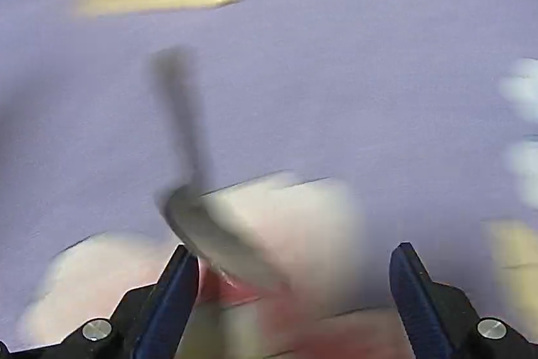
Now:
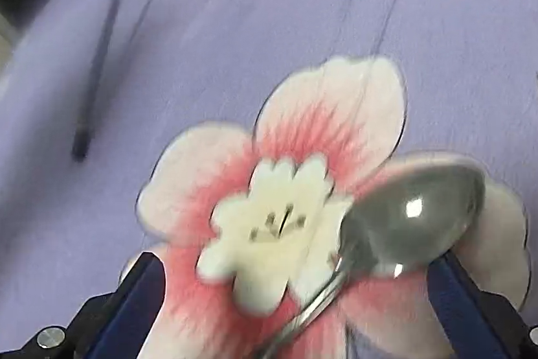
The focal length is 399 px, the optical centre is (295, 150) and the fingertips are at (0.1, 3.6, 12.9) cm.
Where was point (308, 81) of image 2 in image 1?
[239, 198]
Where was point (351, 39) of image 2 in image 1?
[284, 150]
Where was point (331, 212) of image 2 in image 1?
out of view
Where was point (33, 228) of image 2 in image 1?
out of view
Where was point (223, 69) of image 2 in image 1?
[131, 166]
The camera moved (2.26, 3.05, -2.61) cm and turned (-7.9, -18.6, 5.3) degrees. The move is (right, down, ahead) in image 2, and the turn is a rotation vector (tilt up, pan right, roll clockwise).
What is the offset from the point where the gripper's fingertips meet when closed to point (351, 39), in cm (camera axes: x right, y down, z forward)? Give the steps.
Same point in image 1: (284, 150)
Lens distortion: small
With the camera's turn undone = (284, 150) rotated by (7.9, 18.6, -5.3) degrees = (415, 88)
Parallax in x = 415 − 351 = 64 px
Pixels from centre = 415 − 295 = 120 px
Depth = (focal length × move right − pixels from centre × move ahead) ÷ parallax = (399 × 2.26 − 120 × (-2.61)) ÷ 64 = (901.74 − (-313.2)) ÷ 64 = 1214.94 ÷ 64 = 19.0 cm
Right of the camera ≈ 2.7 cm
Down from the camera ≈ -5.5 cm
Offset = (right, down, depth) − fingertips = (2.7, -5.5, 19.0) − (0.1, 3.6, 12.9) = (2.6, -9.1, 6.1) cm
If I closed now, would that point be between the fingertips? no
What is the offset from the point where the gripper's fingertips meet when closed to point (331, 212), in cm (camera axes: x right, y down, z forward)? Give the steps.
Same point in image 1: out of view, so can't triangulate
Depth ≈ 14.7 cm
Right of the camera = (x − centre x) × depth ÷ focal length = (331 − 295) × 14.7 ÷ 399 = 1.3 cm
Down from the camera = (y − centre y) × depth ÷ focal length = (212 − 150) × 14.7 ÷ 399 = 2.3 cm
Offset = (right, down, depth) − fingertips = (1.3, 2.3, 14.7) − (0.1, 3.6, 12.9) = (1.2, -1.3, 1.8) cm
If I closed now, would that point be between the fingertips? no
